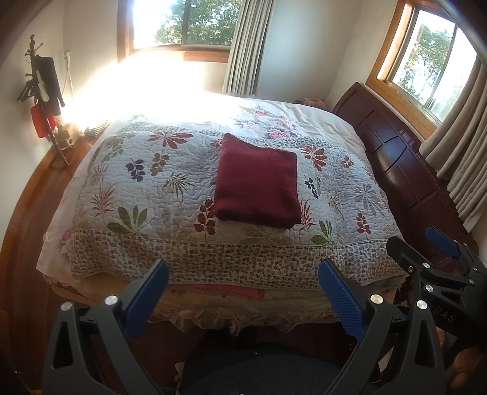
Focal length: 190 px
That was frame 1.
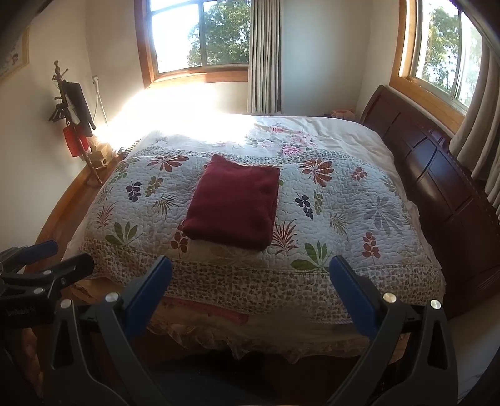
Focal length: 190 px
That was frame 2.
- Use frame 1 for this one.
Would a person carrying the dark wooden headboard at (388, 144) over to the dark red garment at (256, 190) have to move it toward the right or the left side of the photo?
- left
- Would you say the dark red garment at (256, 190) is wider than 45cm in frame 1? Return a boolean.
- false
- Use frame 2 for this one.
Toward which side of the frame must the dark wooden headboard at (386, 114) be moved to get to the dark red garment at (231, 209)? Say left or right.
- left
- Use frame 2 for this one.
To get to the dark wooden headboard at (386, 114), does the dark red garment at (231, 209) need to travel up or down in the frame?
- up
